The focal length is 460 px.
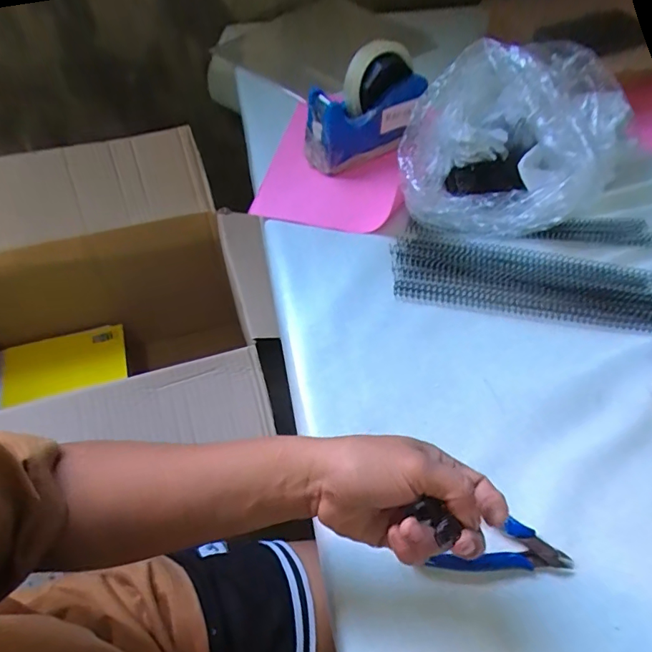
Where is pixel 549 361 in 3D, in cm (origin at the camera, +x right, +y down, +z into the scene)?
(21.5, 3.5, 43.8)

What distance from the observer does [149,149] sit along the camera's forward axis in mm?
756

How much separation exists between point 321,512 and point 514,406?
0.23 m

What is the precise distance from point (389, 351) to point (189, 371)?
262 mm

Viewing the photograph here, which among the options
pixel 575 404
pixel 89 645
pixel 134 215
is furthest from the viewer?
pixel 134 215

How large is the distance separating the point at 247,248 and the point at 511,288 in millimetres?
464

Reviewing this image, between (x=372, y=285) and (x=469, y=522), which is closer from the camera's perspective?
(x=469, y=522)

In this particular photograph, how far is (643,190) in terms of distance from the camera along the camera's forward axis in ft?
1.88

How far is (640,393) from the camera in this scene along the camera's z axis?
41.6cm

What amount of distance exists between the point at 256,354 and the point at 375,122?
12.83 inches

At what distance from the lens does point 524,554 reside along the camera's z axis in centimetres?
33.4

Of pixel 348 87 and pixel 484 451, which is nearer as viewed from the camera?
pixel 484 451

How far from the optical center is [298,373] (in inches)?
17.25

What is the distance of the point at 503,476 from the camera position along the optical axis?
1.235 feet

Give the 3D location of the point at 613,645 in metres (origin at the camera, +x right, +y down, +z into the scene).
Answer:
(0.201, 0.223, 0.303)

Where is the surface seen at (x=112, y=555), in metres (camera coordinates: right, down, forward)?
(-0.142, 0.152, 0.295)

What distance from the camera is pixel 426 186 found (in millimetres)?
522

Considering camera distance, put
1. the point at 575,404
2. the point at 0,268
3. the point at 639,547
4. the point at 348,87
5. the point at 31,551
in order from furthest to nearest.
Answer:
the point at 0,268
the point at 348,87
the point at 575,404
the point at 639,547
the point at 31,551

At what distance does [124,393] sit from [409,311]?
35.4 centimetres

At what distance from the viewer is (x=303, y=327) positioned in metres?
0.47

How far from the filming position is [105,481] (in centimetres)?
28.7

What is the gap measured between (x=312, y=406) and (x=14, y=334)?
698mm

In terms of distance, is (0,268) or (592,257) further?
(0,268)
